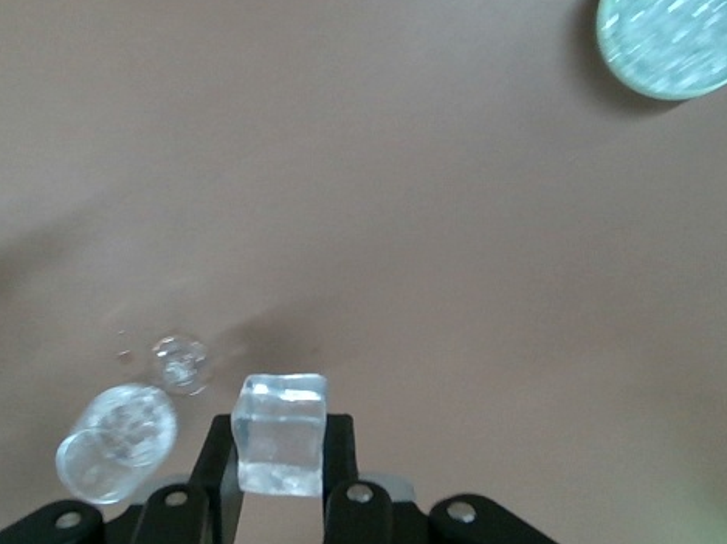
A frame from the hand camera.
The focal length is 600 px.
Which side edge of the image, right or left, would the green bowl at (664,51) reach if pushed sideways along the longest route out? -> left
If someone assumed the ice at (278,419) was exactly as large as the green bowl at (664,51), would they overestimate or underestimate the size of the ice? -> overestimate
